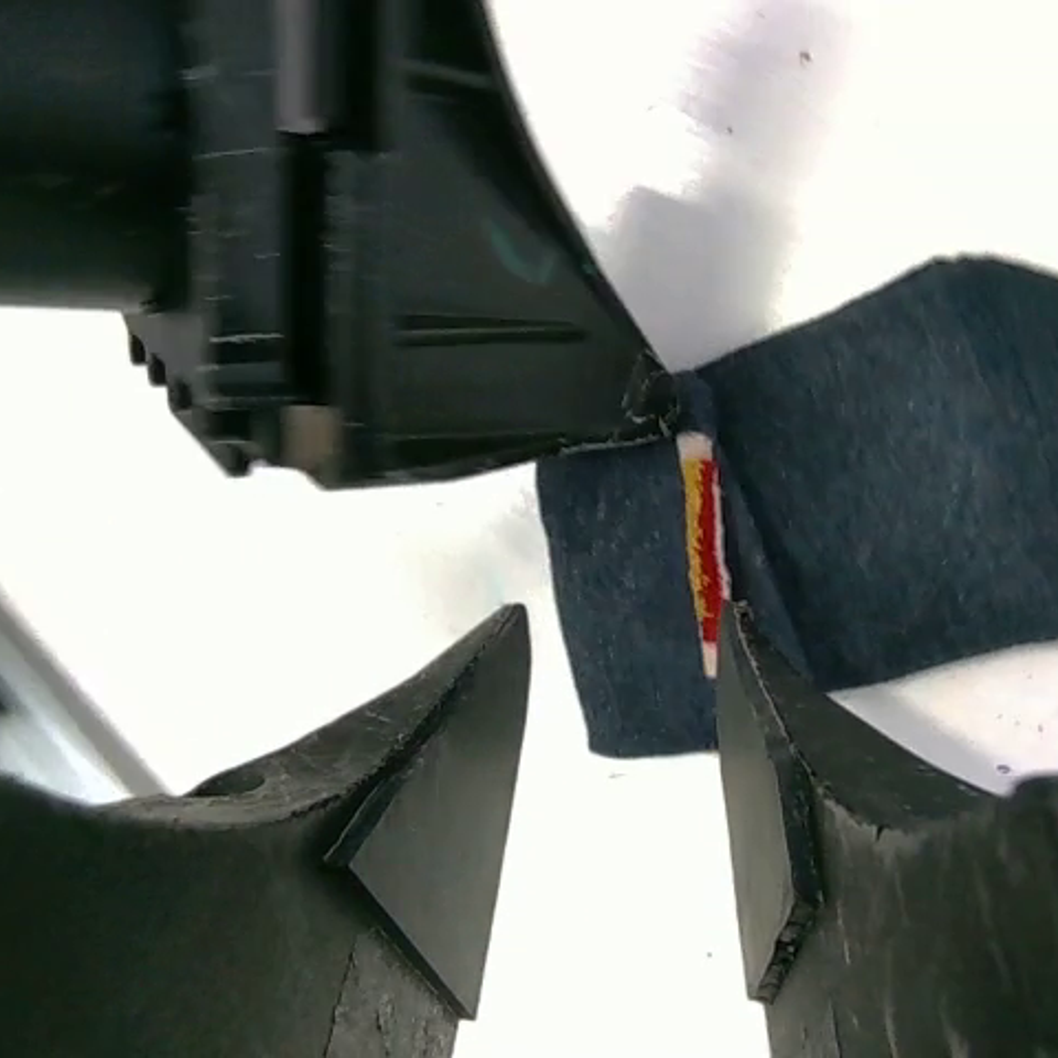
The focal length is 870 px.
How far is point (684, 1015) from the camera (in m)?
0.211
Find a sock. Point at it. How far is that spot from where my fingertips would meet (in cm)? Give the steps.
Where the fingertips would meet: pixel (619, 632), depth ≈ 14.9 cm
Sock: pixel (937, 468), depth ≈ 18.3 cm
Ahead = object depth - fingertip depth = 18.3 - 14.9 = 3.4 cm
Right of the fingertips ≈ 6.6 cm
Down from the fingertips ≈ -3.0 cm
Distance = √(ahead² + right² + down²) = √(3.4² + 6.6² + (-3.0)²) = 8.0 cm
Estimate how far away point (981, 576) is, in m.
0.180
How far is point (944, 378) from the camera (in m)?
0.182
